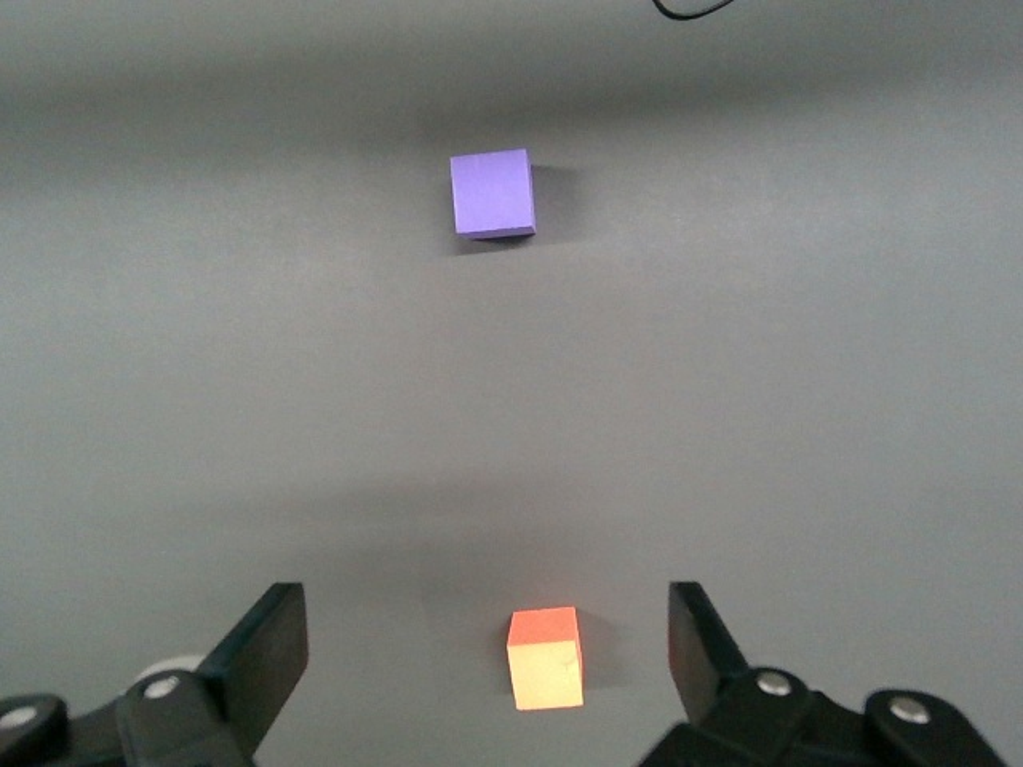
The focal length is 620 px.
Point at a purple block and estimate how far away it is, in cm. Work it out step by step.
Position in the image: (491, 184)
Edge pixels: (488, 153), (497, 237)
Size in the image = √((497 - 488)² + (237 - 153)²) = 84 px
Physical size ≈ 6.6 cm
Distance = focal length × physical size / size in the image = 620 × 6.6 / 84 = 48.7 cm
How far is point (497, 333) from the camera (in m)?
0.565
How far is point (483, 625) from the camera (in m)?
0.606
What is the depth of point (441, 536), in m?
0.597
